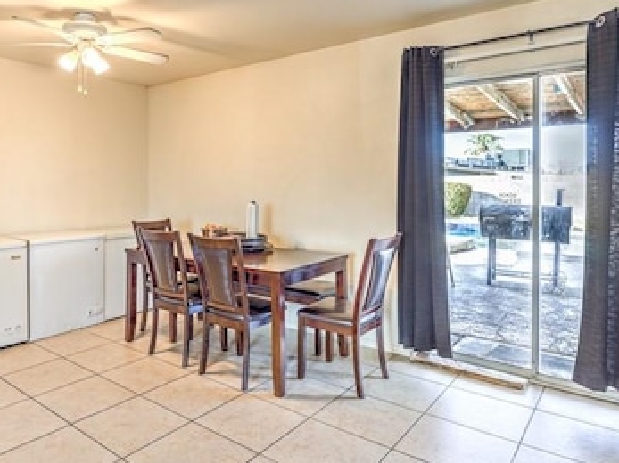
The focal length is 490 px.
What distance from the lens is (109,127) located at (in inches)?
191

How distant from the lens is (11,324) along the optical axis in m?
3.55

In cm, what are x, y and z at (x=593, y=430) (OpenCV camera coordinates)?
(144, 103, 299)

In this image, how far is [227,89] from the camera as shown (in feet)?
15.3

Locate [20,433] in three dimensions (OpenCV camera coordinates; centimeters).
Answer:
(-151, 106, 240)

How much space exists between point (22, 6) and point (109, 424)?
2.57 meters

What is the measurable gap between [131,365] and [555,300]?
293 centimetres

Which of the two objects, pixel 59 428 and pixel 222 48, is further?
pixel 222 48

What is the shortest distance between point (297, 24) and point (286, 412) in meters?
2.55

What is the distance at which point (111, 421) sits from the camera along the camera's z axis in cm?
261

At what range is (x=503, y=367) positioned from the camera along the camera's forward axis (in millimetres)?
3704

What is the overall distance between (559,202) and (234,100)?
2788mm

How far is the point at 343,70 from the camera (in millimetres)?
3984

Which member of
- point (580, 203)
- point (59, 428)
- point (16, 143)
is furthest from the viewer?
point (16, 143)

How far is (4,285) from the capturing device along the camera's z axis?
3476 millimetres

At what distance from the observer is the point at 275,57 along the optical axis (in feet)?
14.0

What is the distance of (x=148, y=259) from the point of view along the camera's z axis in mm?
3520

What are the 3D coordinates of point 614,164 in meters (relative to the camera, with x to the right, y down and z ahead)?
(1.62, -0.38, 2.99)

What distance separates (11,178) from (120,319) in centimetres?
166

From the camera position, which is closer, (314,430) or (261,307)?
(314,430)

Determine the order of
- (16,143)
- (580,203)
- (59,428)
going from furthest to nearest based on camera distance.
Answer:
(16,143) → (580,203) → (59,428)

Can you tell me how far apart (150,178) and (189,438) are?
3.53 metres

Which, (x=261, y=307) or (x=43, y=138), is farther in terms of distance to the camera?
(x=43, y=138)
